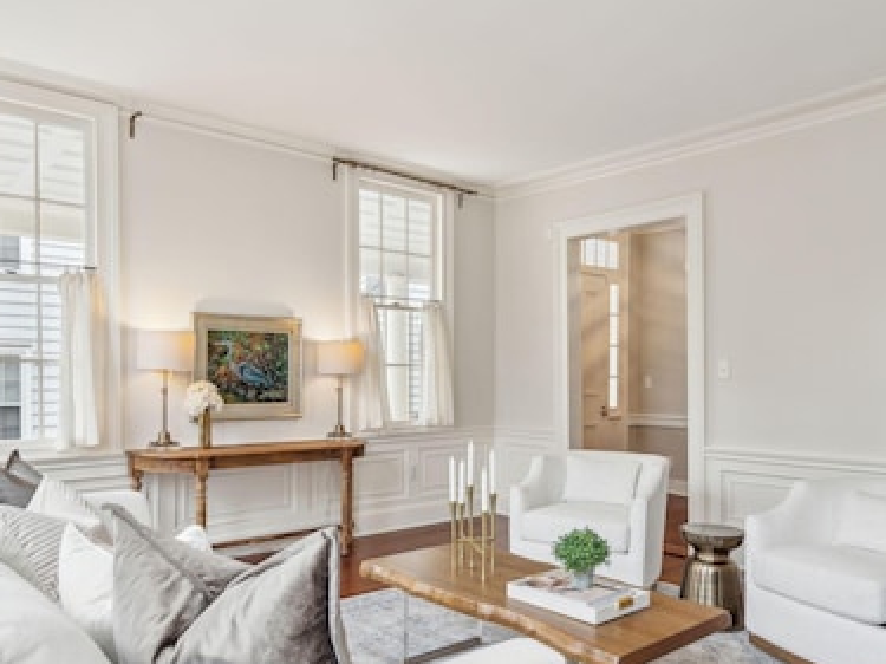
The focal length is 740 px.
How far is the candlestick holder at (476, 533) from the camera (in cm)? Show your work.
Opposite edges: (480, 486), (480, 579)
Physical size ~ 37.8 cm
Size in the image = 579 - 486 = 93 px
Distance = focal length * physical size / size in the image = 740 * 37.8 / 93 = 300.8 cm
